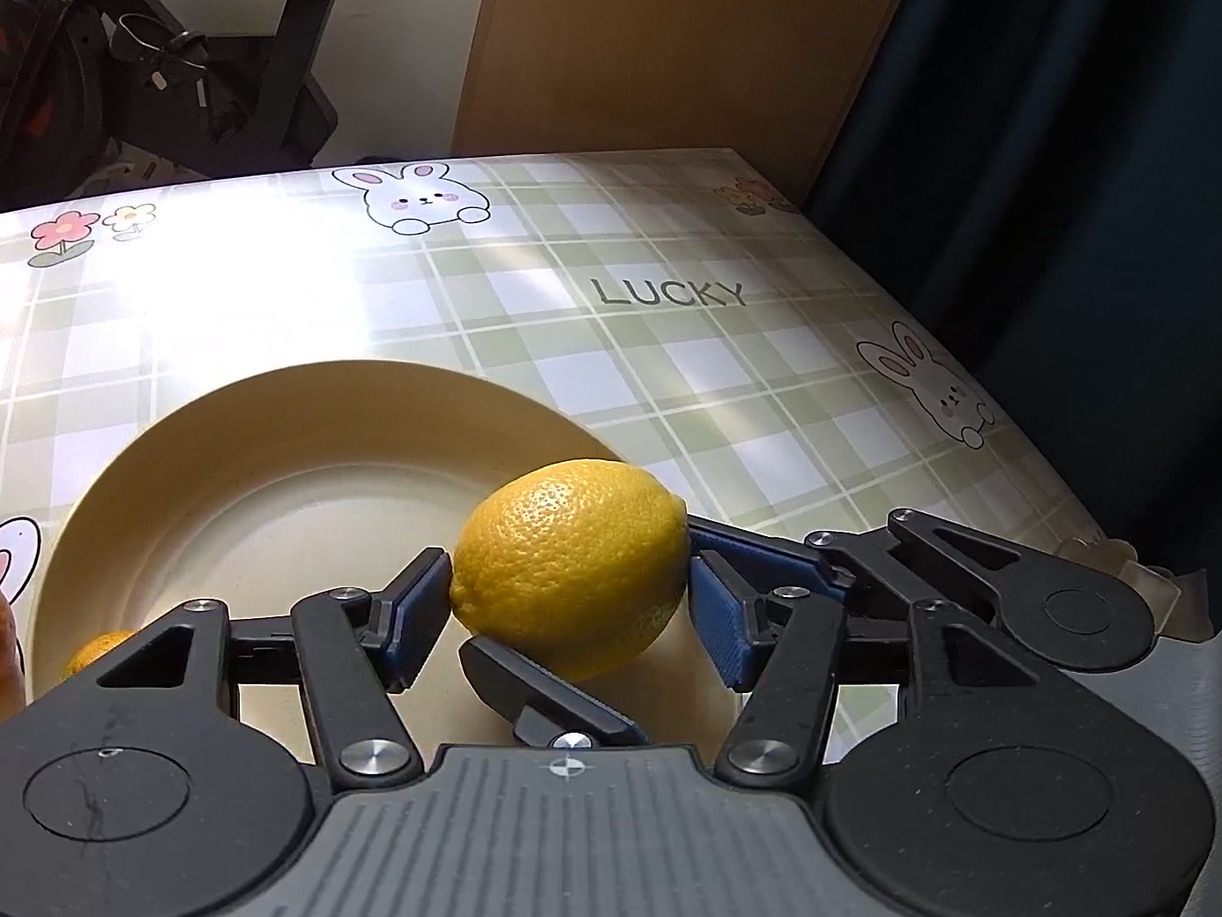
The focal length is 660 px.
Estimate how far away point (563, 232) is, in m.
0.351
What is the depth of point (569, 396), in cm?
26.4
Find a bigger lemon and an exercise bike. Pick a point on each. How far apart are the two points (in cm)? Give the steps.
Bigger lemon: pixel (570, 565), depth ≈ 14.1 cm
Exercise bike: pixel (70, 55), depth ≈ 67.3 cm
Offset in the image plane ≈ 93.7 cm
Depth offset = 67.3 − 14.1 = 53.2 cm
Total distance = √(offset in the image plane² + depth offset²) = √(93.7² + 53.2²) = 107.7 cm
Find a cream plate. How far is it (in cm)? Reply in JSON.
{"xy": [285, 486], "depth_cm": 19.7}
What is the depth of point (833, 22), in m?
0.425
